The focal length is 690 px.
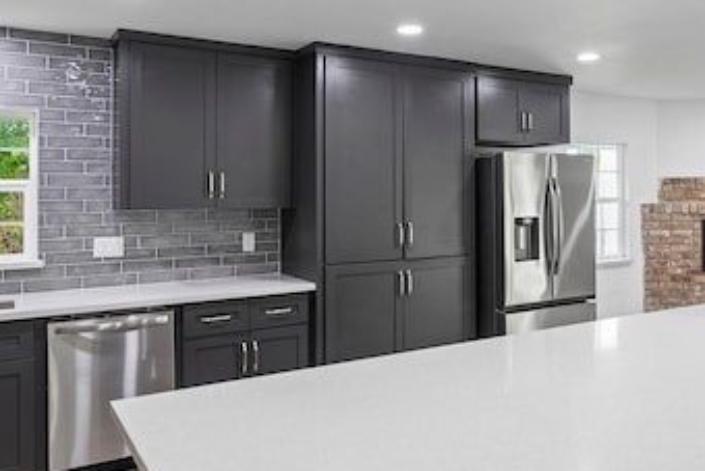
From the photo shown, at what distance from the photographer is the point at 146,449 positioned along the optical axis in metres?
1.53

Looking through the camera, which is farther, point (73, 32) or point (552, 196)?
point (552, 196)

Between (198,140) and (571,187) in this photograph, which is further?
(571,187)

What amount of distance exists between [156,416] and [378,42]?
8.93 ft

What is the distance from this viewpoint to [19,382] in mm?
3452

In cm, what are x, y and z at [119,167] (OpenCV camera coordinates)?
(-127, -39, 396)

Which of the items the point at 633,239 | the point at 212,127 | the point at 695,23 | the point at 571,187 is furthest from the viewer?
the point at 633,239

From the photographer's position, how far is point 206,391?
1.96m

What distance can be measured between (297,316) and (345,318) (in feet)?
0.94

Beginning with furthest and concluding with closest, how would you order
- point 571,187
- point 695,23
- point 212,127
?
point 571,187
point 212,127
point 695,23

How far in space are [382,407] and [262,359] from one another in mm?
2269

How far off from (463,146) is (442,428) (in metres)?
3.14

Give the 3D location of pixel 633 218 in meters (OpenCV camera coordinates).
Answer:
(2.76, -0.16, 6.51)

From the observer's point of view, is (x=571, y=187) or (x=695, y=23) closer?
(x=695, y=23)

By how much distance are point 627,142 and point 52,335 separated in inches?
203

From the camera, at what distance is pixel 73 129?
398 cm

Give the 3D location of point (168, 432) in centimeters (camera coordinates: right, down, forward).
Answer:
(-40, 43, 163)

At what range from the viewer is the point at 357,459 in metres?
1.41

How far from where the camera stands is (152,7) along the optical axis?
3.30 m

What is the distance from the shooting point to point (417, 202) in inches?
170

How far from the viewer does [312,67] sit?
401cm

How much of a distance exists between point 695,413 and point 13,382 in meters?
3.00

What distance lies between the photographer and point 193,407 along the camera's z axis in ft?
5.91
